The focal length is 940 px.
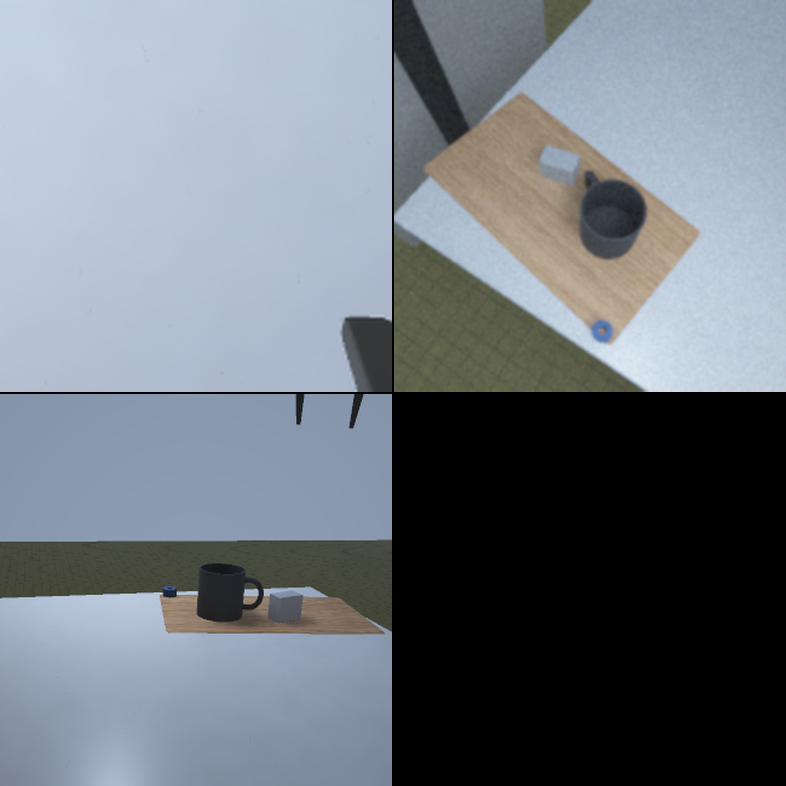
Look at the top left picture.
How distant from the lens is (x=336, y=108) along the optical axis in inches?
21.25

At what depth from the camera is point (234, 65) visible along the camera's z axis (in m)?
0.516

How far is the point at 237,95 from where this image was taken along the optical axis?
1.733 ft

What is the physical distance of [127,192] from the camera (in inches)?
22.26

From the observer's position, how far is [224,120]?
53.8 cm

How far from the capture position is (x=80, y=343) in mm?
645
